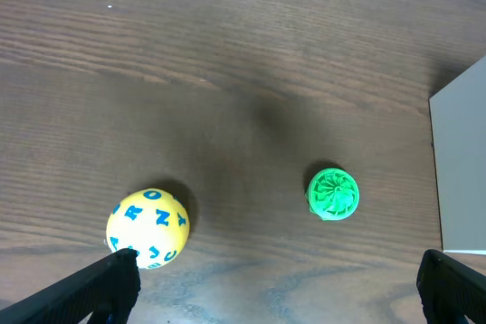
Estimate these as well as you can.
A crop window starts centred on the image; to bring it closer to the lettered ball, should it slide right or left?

left

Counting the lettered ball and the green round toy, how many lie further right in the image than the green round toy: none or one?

none

